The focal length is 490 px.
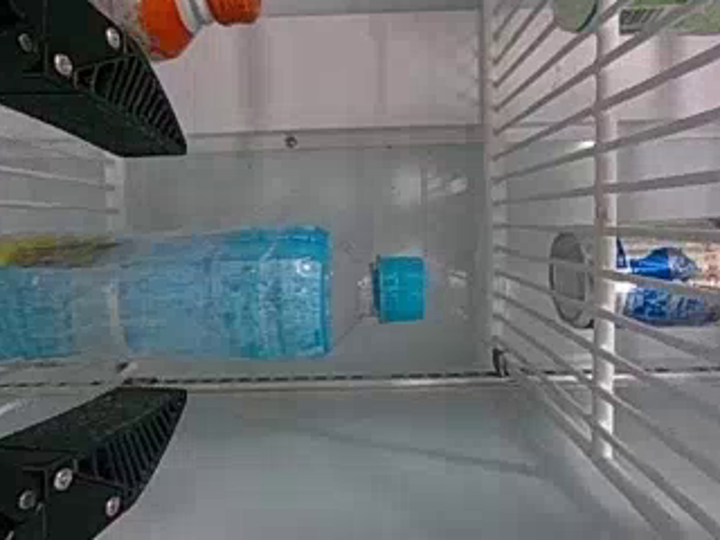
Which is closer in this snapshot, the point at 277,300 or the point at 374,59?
the point at 277,300

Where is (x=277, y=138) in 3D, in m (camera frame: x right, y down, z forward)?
(-0.063, -0.102, 0.375)

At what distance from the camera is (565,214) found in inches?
15.17

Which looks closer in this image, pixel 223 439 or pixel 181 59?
pixel 223 439

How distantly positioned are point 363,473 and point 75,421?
14.0 cm

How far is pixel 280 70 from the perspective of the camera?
36.5cm

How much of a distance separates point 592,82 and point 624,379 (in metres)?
0.219

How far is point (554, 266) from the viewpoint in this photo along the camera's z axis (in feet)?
0.852

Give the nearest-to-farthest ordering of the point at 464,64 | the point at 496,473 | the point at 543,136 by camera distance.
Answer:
the point at 496,473 < the point at 543,136 < the point at 464,64

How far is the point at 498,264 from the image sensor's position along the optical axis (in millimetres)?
362

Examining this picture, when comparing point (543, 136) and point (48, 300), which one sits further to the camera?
point (543, 136)

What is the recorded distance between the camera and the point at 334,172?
0.379 meters

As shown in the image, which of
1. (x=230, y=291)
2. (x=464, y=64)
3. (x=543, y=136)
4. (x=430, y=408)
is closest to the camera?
(x=230, y=291)

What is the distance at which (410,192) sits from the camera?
380mm

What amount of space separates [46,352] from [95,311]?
3.2 cm

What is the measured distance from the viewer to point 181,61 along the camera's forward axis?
365 mm

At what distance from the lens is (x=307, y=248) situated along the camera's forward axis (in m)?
0.208

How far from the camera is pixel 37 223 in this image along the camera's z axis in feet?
1.014

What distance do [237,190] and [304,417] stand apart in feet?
0.600

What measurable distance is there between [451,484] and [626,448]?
0.075 meters

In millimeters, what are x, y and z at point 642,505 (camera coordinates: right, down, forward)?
(105, 88, 181)

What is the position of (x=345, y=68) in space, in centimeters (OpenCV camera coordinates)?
(-1.1, -15.1, 36.5)

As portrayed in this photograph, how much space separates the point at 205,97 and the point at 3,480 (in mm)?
326
